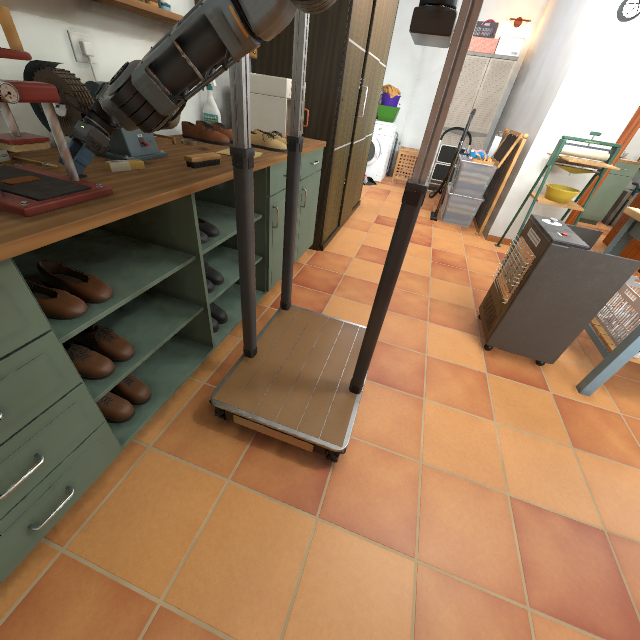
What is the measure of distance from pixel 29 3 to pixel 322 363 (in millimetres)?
1579

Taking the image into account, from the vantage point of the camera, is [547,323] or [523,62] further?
[523,62]

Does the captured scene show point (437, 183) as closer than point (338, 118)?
No

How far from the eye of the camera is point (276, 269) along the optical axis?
189.0 centimetres

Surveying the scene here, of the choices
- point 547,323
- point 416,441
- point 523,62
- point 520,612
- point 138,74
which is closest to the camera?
point 138,74

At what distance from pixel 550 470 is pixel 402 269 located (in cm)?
172.3

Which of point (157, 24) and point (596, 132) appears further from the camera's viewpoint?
point (596, 132)

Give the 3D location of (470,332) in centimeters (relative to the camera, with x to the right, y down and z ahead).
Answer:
(100.3, 8.3, 195.6)

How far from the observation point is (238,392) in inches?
47.28

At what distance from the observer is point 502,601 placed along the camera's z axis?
35.15 inches

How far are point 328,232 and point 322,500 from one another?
7.355 feet

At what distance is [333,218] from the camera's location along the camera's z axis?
2.777 m

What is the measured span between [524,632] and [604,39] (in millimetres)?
3851

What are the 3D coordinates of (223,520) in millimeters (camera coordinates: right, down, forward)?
(-319, 662, 969)

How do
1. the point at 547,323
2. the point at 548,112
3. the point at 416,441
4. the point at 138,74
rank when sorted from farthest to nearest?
the point at 548,112, the point at 547,323, the point at 416,441, the point at 138,74

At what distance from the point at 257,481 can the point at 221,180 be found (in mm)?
1115

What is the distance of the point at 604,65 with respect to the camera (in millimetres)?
2410

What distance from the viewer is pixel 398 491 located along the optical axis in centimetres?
110.7

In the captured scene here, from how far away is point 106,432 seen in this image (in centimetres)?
91.8

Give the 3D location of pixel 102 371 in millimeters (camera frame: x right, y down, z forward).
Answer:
(-691, 164, 932)

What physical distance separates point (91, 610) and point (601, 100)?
438.8 cm

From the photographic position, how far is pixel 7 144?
0.620 meters

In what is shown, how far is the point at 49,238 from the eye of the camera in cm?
60.4
